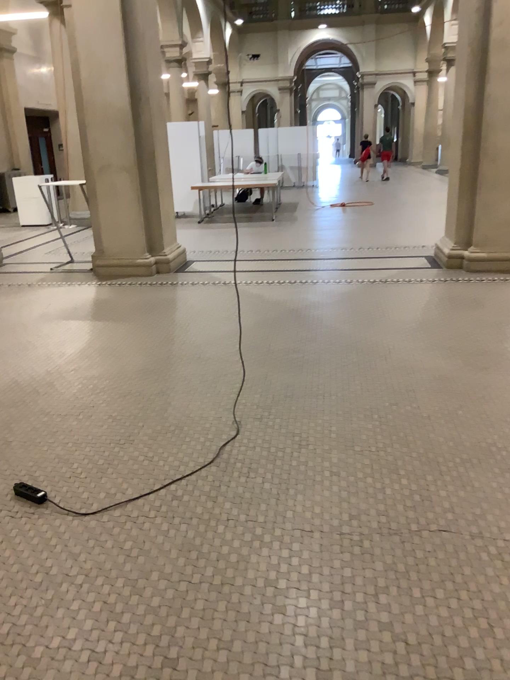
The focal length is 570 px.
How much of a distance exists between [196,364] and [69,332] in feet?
4.72

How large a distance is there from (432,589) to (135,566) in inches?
42.5

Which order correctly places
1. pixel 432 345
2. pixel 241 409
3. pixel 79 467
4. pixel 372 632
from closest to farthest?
1. pixel 372 632
2. pixel 79 467
3. pixel 241 409
4. pixel 432 345

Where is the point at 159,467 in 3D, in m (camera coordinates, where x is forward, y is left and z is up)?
(2.78, 0.46, -0.66)

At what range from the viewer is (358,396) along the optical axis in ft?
11.3

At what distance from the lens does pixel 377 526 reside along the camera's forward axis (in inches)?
90.5

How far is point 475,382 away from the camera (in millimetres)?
3535

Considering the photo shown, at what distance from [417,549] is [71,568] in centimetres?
131

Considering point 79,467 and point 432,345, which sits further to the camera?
point 432,345

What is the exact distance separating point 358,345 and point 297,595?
98.3 inches

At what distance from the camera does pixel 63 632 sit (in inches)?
73.4

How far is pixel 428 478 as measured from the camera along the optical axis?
8.53ft

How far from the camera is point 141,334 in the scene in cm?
468

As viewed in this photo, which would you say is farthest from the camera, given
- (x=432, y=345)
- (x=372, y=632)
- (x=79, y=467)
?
(x=432, y=345)

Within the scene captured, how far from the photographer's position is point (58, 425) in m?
3.24

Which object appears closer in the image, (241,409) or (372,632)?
(372,632)

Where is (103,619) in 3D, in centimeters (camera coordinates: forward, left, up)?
(190, 50, -96)

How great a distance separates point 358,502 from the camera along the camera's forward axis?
8.05 ft

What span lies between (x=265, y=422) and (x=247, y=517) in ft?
2.76

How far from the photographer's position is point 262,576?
2061 millimetres

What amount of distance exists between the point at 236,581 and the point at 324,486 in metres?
0.68

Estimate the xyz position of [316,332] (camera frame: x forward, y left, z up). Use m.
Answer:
(4.57, -0.50, 0.00)
